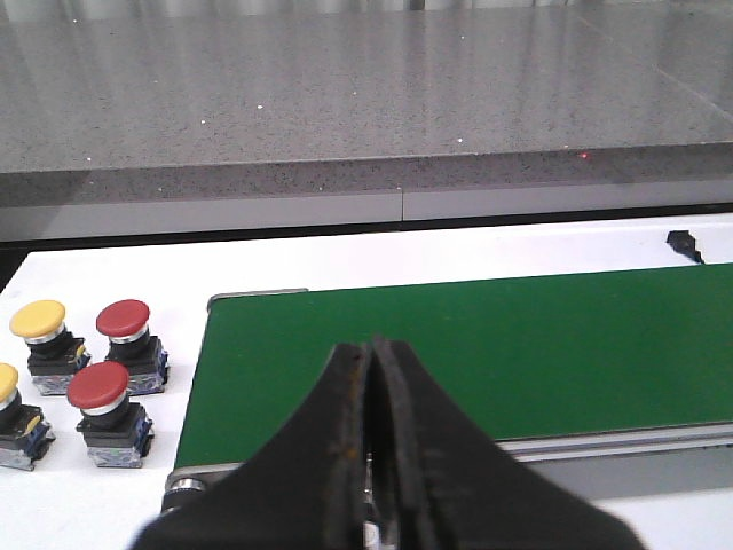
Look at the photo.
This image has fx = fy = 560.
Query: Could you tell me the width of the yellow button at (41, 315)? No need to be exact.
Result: 37 mm
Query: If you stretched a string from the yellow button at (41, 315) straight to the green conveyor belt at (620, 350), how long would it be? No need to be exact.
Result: 419 mm
